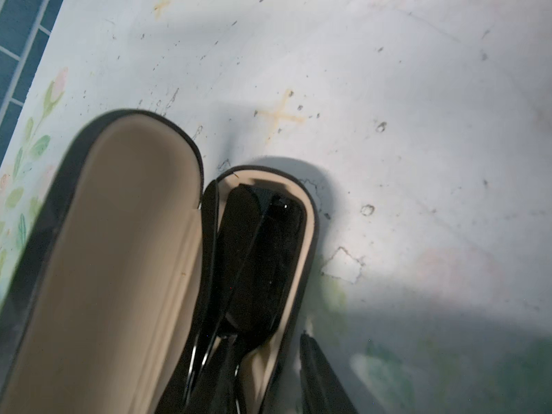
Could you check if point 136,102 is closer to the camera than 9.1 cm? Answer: nope
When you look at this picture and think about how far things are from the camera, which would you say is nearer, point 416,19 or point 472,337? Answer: Going with point 472,337.
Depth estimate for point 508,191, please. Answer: Estimated at 8.7 cm.
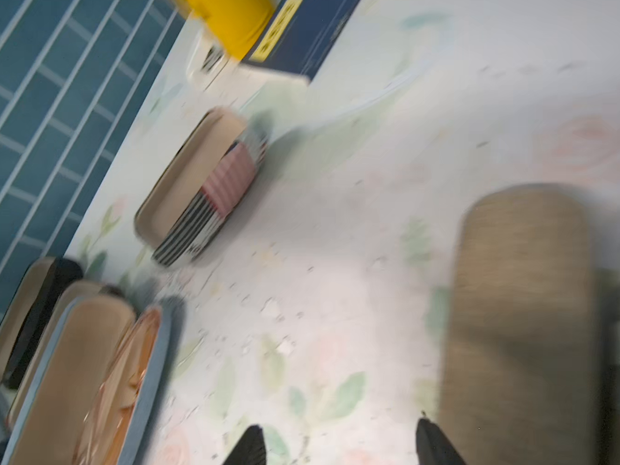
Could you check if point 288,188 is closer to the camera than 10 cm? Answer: nope
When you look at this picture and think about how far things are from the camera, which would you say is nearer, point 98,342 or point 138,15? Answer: Going with point 98,342.
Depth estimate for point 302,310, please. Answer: Estimated at 24.7 cm.
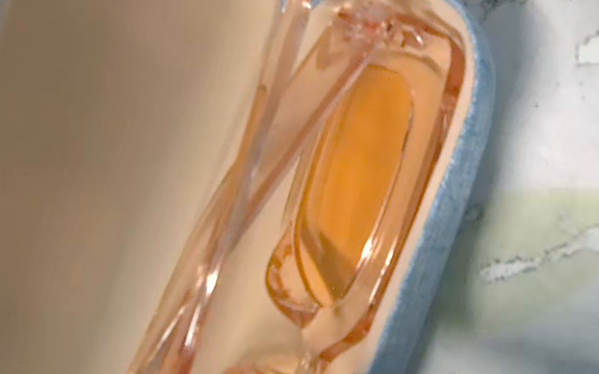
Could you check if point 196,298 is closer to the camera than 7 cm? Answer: nope
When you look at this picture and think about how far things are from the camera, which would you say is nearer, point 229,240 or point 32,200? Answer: Going with point 32,200.
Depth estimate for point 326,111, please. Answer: Estimated at 12.4 cm.
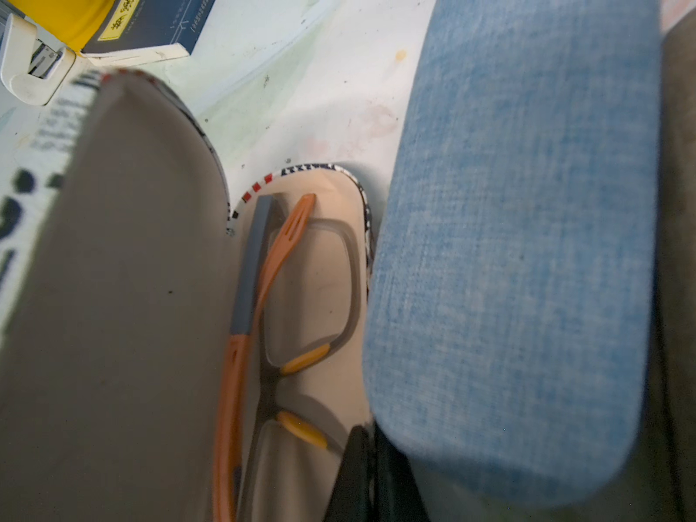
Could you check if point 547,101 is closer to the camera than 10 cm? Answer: yep
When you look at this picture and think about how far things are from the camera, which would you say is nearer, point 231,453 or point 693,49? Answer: Going with point 693,49.
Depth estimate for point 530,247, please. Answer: Estimated at 6.1 cm.
